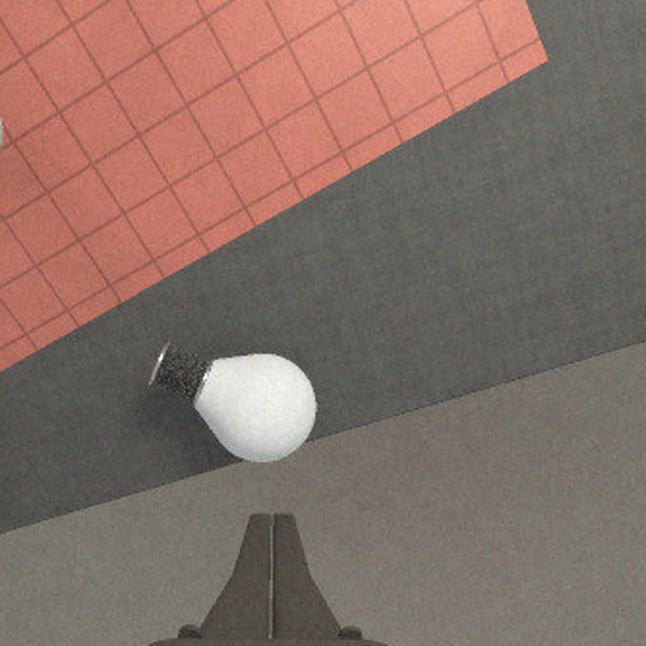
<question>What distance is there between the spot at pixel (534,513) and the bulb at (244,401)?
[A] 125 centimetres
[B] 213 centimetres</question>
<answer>[A] 125 centimetres</answer>
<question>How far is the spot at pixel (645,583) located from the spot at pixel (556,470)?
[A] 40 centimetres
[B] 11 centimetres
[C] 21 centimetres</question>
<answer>[A] 40 centimetres</answer>
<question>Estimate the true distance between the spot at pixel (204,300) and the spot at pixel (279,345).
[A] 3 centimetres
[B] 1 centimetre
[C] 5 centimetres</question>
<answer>[C] 5 centimetres</answer>
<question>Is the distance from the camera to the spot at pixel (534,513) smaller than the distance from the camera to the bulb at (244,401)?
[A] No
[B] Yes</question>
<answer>[A] No</answer>
